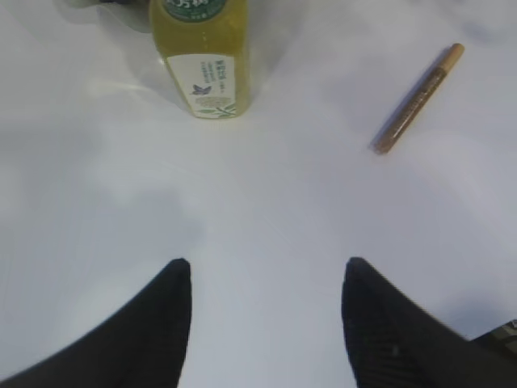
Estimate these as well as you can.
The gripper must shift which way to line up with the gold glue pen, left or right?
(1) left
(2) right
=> (2)
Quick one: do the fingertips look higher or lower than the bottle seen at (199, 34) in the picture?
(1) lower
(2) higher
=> (1)
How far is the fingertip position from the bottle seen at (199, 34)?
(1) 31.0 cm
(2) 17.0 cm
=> (2)
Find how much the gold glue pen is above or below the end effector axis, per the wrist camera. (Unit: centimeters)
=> Up 1.1 cm
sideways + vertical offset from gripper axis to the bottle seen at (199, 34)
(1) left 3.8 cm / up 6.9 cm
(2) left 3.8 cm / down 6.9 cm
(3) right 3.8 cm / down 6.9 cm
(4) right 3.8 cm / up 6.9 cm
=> (1)
